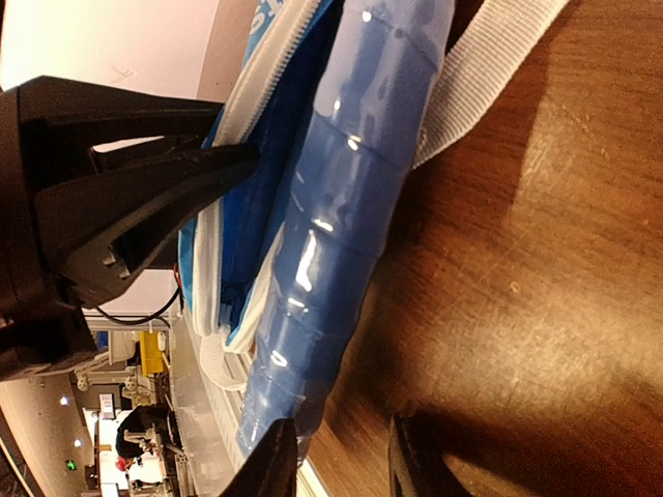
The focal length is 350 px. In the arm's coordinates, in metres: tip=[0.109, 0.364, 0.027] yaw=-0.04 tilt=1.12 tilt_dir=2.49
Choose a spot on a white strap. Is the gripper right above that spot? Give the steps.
White strap: at (505, 30)
Where the gripper would land: (387, 423)
Gap right in the image ~ 0.054 m
Gap up in the image ~ 0.100 m
Image right, in the arm's axes = (cos(yaw), sin(yaw)) = (cos(-0.04), sin(-0.04)) = (0.999, -0.040)
Image up, in the arm's axes = (-sin(yaw), cos(yaw)) = (0.040, 0.999)
Move = gap right * image right + gap up * image up = 0.054 * (0.999, -0.040) + 0.100 * (0.040, 0.999) = (0.058, 0.098) m
Goal = tip + move = (0.109, 0.364) + (0.058, 0.098) = (0.167, 0.462) m
Length of the move = sqrt(0.058**2 + 0.098**2) = 0.114 m
Lined up (within 0.02 m)? 0.114 >= 0.02, so no
